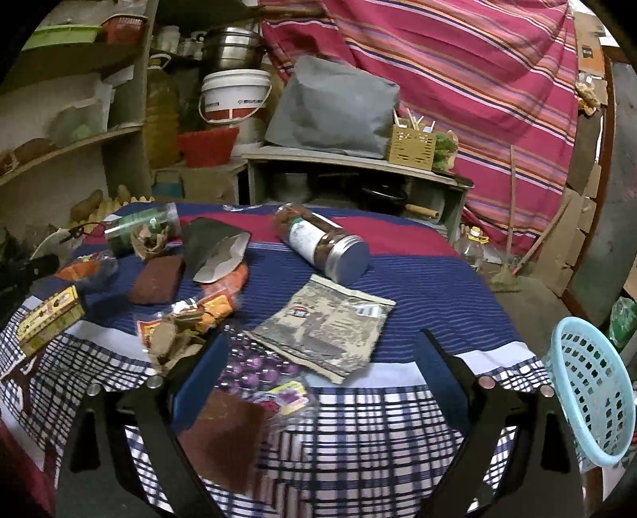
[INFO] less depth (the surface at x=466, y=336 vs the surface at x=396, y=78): surface at x=466, y=336
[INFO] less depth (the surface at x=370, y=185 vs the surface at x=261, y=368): surface at x=261, y=368
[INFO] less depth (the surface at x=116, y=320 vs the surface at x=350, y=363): surface at x=350, y=363
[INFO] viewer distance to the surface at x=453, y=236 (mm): 798
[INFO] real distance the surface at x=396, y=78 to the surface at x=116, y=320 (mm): 1220
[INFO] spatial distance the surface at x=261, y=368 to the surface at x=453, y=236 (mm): 840
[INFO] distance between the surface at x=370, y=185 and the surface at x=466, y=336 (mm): 710
